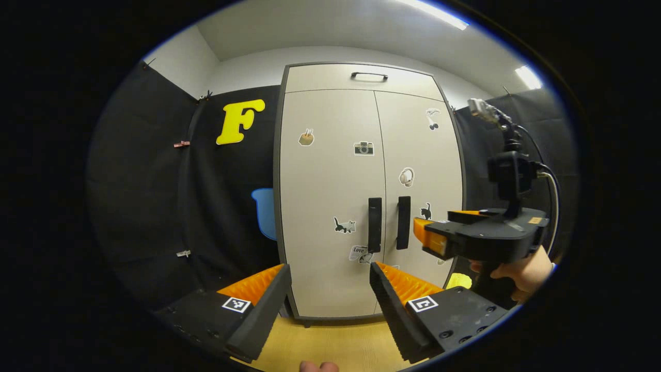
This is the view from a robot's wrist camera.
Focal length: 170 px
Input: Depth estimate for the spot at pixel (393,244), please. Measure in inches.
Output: 15.2 in.
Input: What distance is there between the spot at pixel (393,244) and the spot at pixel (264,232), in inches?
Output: 26.4 in.
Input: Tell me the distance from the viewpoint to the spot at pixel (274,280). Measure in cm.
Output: 10.8 cm.
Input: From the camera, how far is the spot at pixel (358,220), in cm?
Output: 39.0 cm.
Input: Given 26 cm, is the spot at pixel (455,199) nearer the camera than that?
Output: No.
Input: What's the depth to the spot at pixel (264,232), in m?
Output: 0.805 m.
